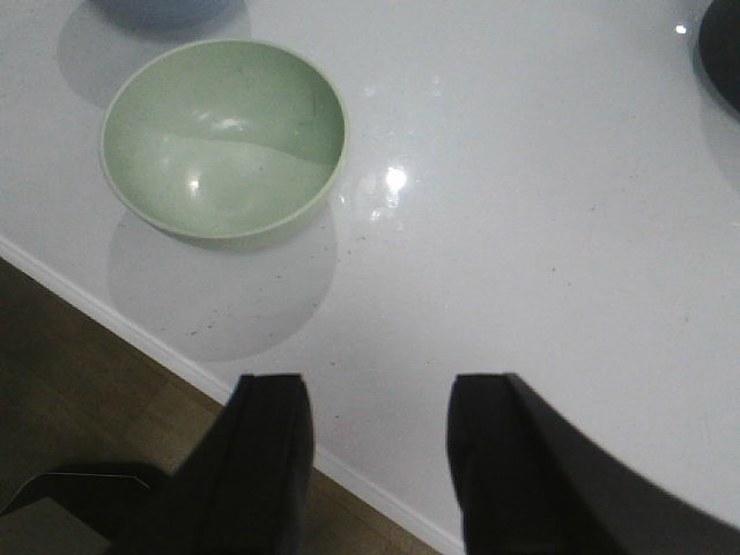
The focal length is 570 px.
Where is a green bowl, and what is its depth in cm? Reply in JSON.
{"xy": [224, 133], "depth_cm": 36.5}
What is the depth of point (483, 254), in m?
0.35
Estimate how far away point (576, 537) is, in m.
0.07
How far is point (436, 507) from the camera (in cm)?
29.2
